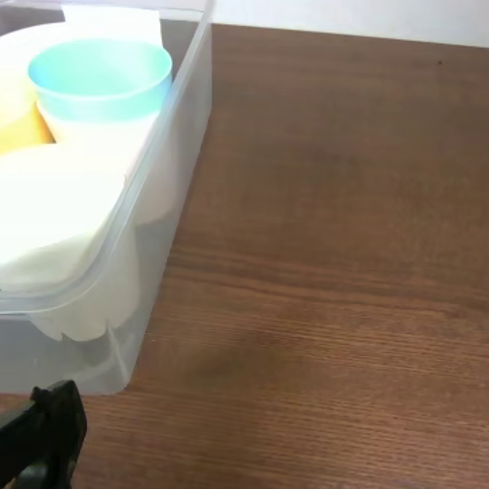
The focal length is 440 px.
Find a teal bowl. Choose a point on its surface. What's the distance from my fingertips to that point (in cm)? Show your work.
Where the fingertips would meet: pixel (295, 405), depth ≈ 9.5 cm
Teal bowl: pixel (99, 79), depth ≈ 26.5 cm
Ahead = object depth - fingertip depth = 26.5 - 9.5 = 17.0 cm
Right of the fingertips ≈ -11.8 cm
Down from the fingertips ≈ -13.4 cm
Distance = sqrt(ahead^2 + right^2 + down^2) = sqrt(17.0^2 + (-11.8)^2 + (-13.4)^2) = 24.7 cm
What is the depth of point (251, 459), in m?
0.211
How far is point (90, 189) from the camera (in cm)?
21.2
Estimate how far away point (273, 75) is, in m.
0.480
